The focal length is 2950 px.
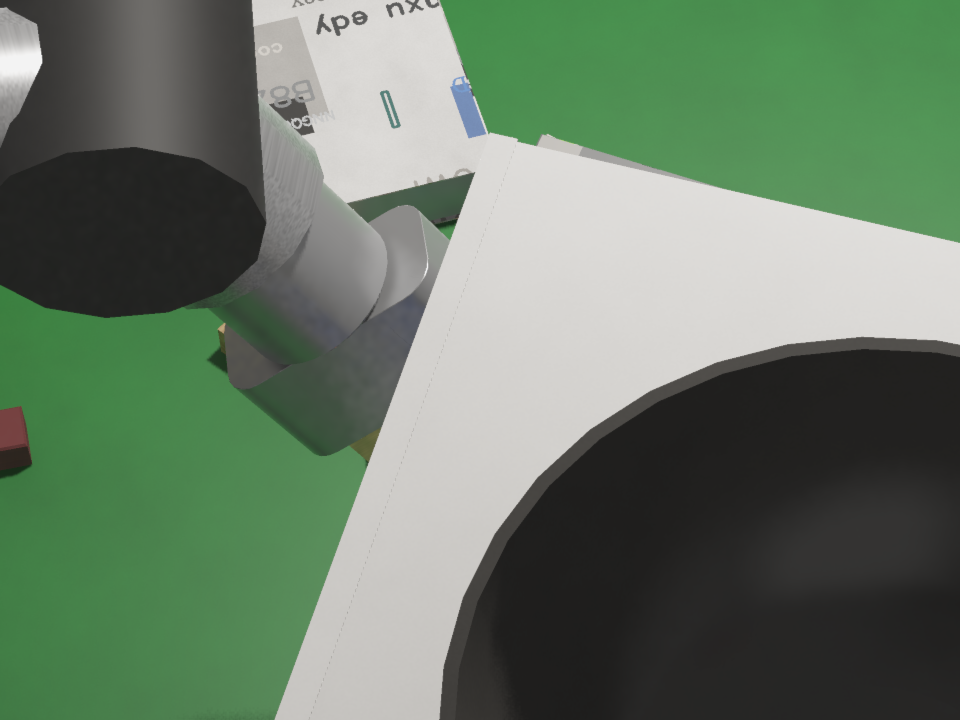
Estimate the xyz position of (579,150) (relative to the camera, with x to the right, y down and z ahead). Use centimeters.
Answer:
(4.1, -8.6, 121.3)

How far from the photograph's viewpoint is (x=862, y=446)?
0.61 metres

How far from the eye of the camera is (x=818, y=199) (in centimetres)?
141.2

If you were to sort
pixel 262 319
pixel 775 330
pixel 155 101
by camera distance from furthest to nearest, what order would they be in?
pixel 262 319 > pixel 155 101 > pixel 775 330

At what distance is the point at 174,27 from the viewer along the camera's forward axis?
0.99 metres

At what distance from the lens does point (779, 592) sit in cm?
62.1

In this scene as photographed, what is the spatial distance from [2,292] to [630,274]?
0.75 m

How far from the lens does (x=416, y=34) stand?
1426mm

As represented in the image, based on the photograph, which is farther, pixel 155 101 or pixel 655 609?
pixel 155 101

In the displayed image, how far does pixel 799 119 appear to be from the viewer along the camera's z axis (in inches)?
56.62

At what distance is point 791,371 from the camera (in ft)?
1.97

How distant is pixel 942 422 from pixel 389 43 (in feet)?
2.77

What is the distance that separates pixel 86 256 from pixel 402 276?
5.18 inches

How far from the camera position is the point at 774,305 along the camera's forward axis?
2.218 feet

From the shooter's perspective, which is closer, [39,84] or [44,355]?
[39,84]

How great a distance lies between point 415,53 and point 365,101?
37 millimetres

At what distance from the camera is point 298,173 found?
3.415 ft

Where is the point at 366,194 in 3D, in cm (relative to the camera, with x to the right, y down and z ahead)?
(-5.3, -7.7, 137.5)

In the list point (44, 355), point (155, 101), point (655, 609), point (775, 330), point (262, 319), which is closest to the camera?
point (655, 609)

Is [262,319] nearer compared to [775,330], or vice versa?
[775,330]

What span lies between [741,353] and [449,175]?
0.72 m

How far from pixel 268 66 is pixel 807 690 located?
2.765 ft

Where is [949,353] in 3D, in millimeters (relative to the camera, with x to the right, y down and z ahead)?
(95, -1, 598)
